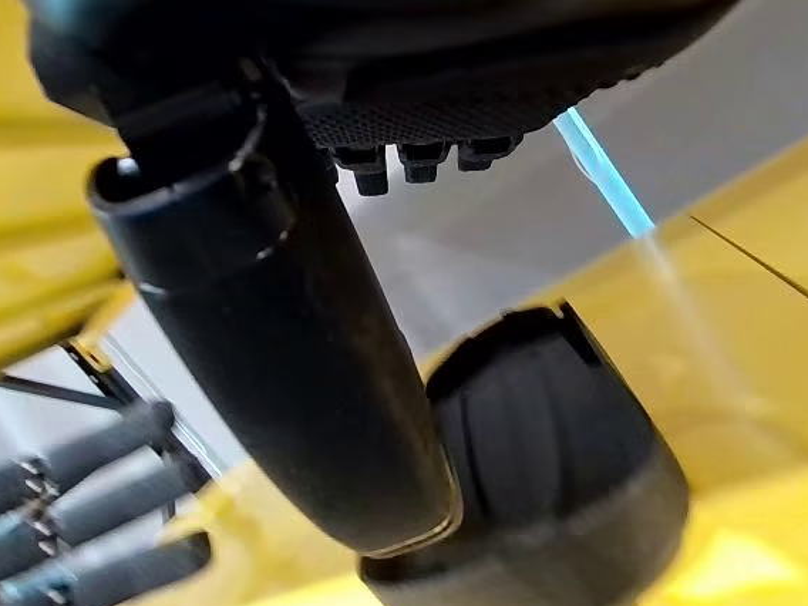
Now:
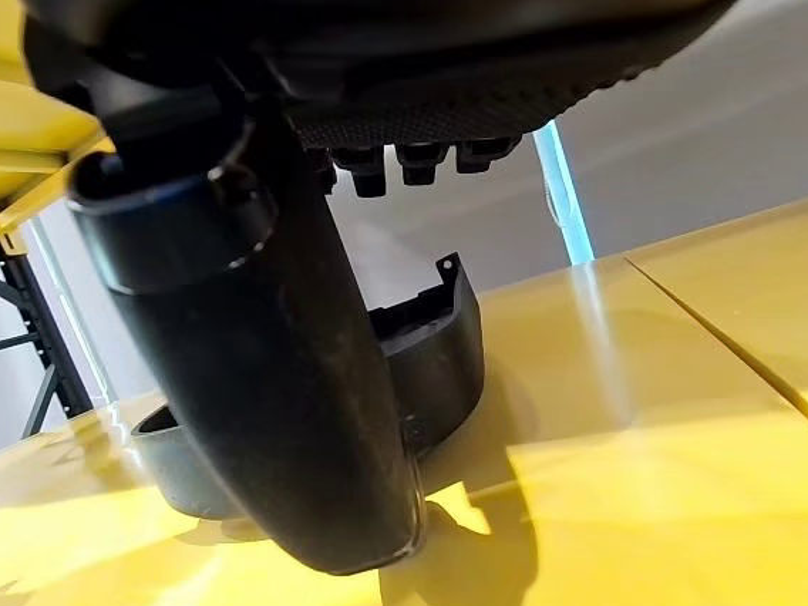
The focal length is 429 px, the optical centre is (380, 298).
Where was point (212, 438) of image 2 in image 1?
on the gripper
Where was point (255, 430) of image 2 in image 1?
on the gripper
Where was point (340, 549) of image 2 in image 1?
on the gripper
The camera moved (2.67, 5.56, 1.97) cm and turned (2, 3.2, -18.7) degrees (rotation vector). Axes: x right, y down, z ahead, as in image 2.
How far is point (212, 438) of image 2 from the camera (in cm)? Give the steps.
Same point in image 1: it moves with the camera, so can't triangulate
Depth by eye ≈ 6.5 cm
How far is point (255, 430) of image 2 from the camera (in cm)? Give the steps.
Same point in image 1: it moves with the camera, so can't triangulate
Depth by eye ≈ 6.4 cm
